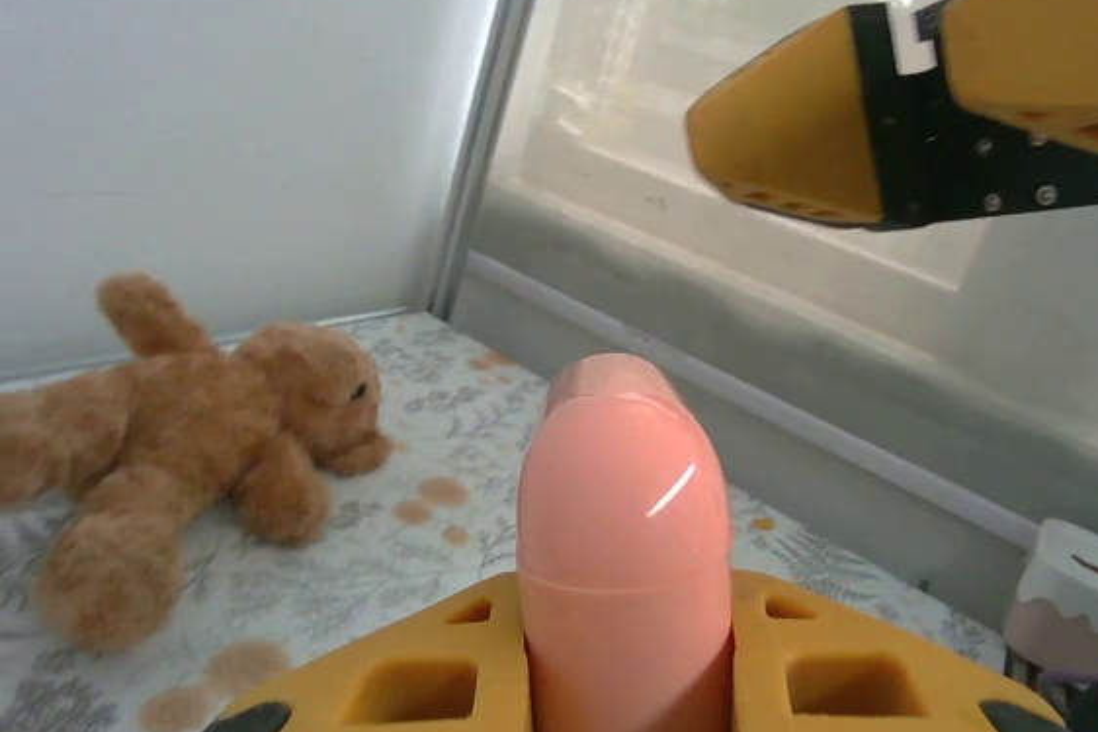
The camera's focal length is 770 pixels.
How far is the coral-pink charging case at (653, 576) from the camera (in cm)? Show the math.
Real span ≈ 2.1 cm
Edges: (520, 578), (729, 575)
Apparent span = √((729 - 520)² + (578 - 575)²) = 209 px
Depth = focal length · real span / apparent span = 770 · 2.1 / 209 = 7.7 cm
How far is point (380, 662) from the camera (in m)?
0.071
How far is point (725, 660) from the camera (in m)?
0.073
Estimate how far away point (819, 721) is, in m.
0.060
